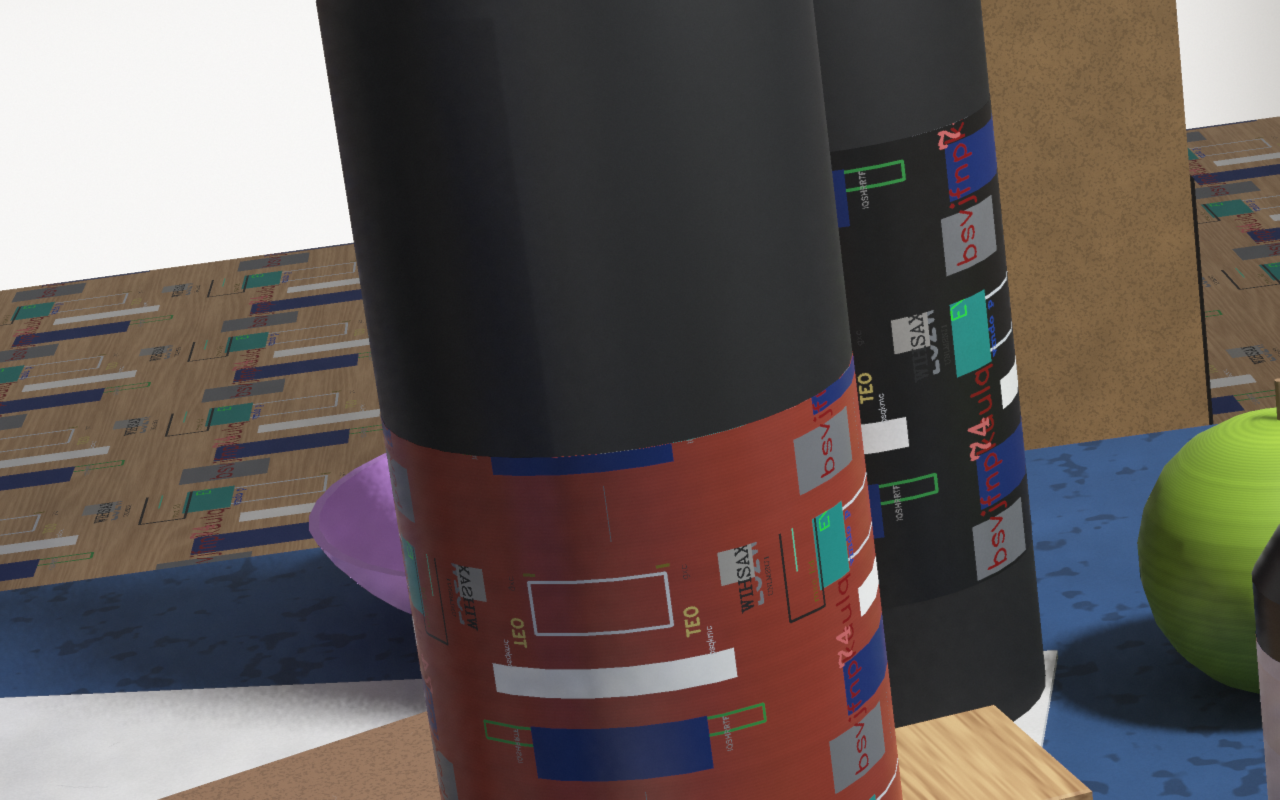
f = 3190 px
Tell me if pixel x=528, y=391 is nearer to the camera than 700 mm. yes
depth check: pixel x=845, y=500 vs pixel x=1245, y=404, which is farther Ranking pixel x=845, y=500 and pixel x=1245, y=404 by depth, the farther comes out as pixel x=1245, y=404.
I'm trying to tell which is farther from the camera, pixel x=1258, y=259 or pixel x=1278, y=556. Out of pixel x=1258, y=259 and pixel x=1278, y=556, the one further from the camera is pixel x=1258, y=259.
